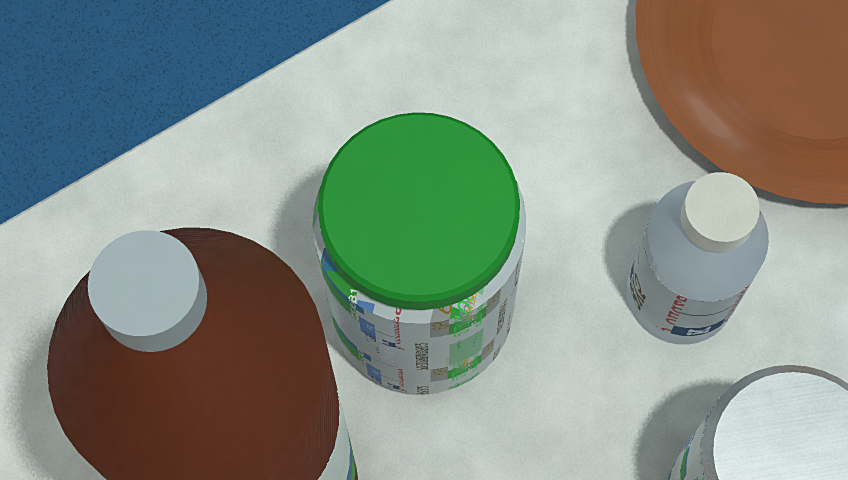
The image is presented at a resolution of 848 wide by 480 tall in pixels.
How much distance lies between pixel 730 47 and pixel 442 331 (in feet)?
0.817

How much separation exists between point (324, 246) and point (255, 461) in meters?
0.157

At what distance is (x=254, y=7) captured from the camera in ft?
5.338

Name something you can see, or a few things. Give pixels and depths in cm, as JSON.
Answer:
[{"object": "jar", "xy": [420, 250], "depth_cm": 61.1}]

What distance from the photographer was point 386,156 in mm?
624

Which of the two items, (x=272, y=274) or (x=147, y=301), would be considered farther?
(x=272, y=274)

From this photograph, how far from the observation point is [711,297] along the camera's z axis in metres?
0.674

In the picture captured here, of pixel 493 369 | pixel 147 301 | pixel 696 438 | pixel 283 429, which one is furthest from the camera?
pixel 493 369

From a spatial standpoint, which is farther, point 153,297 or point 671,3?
point 671,3

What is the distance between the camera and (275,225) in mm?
765

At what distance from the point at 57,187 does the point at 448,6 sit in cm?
84.9

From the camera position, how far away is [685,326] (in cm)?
71.6

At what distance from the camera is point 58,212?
2.520 ft

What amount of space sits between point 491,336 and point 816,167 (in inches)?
7.48

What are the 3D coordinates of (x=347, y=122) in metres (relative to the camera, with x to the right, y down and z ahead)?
(-0.038, -0.058, 0.783)

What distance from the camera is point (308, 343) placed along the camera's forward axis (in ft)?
1.625

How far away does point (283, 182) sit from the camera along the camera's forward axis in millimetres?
772

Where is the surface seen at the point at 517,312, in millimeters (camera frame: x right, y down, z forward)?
(44, 34, 750)
